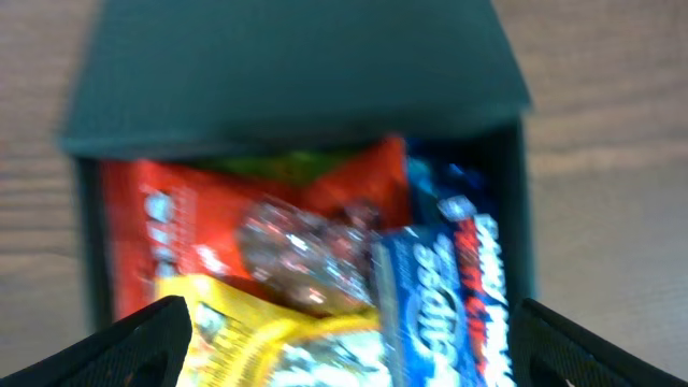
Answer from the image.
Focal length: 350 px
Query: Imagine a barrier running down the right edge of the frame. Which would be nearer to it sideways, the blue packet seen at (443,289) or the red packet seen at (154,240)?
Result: The blue packet.
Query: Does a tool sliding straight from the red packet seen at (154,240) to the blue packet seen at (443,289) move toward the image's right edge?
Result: Yes.
